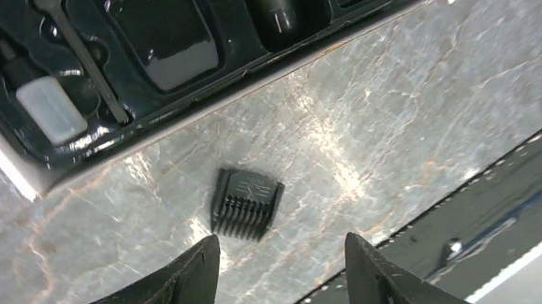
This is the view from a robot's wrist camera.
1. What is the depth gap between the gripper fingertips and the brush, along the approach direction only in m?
0.093 m along the approach axis.
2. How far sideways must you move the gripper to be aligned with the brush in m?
Should be 0.102 m to the left.
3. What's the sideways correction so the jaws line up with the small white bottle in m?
0.120 m to the left, more or less.
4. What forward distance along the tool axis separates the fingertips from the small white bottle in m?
0.071 m.
